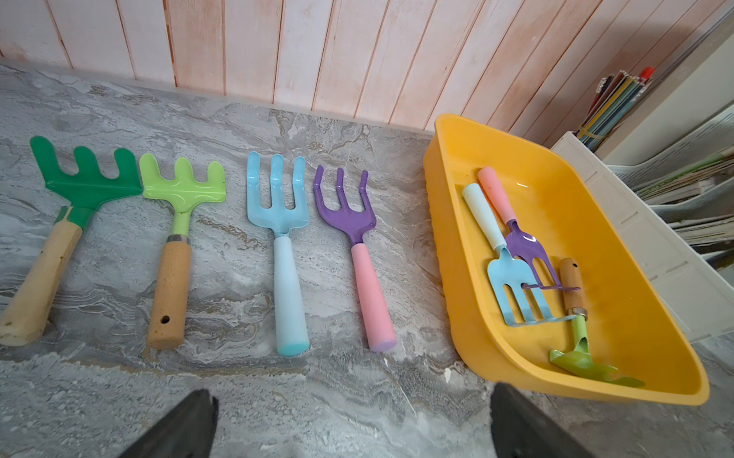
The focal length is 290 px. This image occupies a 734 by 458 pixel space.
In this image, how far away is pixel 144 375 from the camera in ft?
0.622

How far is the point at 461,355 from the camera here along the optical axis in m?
0.270

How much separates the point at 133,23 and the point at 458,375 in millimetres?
530

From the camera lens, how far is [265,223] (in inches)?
11.32

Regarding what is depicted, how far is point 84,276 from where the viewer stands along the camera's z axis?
21.2cm

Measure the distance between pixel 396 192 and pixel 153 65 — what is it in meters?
0.370

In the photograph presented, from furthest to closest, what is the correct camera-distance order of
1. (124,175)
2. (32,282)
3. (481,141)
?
(481,141), (124,175), (32,282)

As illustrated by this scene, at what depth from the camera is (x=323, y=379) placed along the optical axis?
9.04 inches

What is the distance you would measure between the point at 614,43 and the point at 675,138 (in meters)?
0.191

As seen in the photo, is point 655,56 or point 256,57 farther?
point 655,56

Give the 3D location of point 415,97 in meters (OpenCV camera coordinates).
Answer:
(0.083, -0.217, 0.520)

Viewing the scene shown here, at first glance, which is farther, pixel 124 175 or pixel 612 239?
pixel 612 239

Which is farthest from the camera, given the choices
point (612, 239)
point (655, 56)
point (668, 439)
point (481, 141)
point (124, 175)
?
point (655, 56)

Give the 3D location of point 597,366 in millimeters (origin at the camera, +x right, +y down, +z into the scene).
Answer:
(226, 127, 294)

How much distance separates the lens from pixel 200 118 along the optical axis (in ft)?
1.168

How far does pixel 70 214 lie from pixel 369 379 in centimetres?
27.4

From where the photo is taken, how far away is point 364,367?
247mm

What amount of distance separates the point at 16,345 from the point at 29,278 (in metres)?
0.041

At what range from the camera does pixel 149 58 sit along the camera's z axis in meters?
0.374

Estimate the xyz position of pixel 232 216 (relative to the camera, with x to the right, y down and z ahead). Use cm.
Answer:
(-13.9, -1.1, 28.9)

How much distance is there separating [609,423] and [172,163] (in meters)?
0.520

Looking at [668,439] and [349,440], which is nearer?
[349,440]

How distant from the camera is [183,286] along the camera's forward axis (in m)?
0.216
